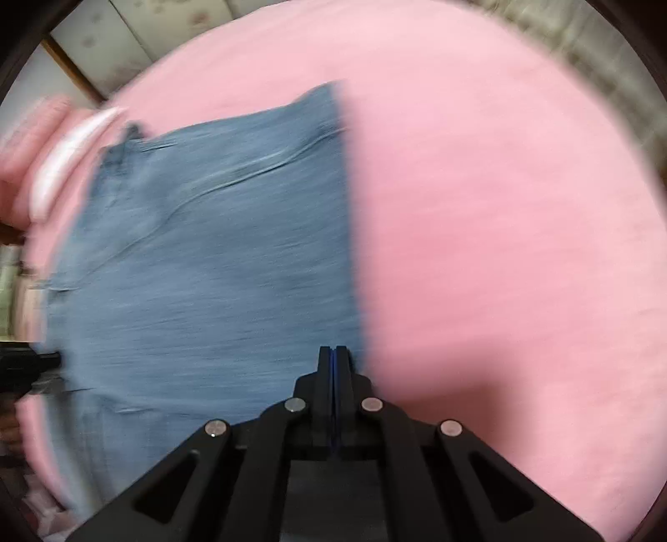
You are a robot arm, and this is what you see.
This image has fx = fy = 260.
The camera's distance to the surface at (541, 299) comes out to 98 mm.
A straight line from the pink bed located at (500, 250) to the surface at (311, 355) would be 109 mm long.
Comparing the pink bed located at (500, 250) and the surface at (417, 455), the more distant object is the pink bed located at (500, 250).
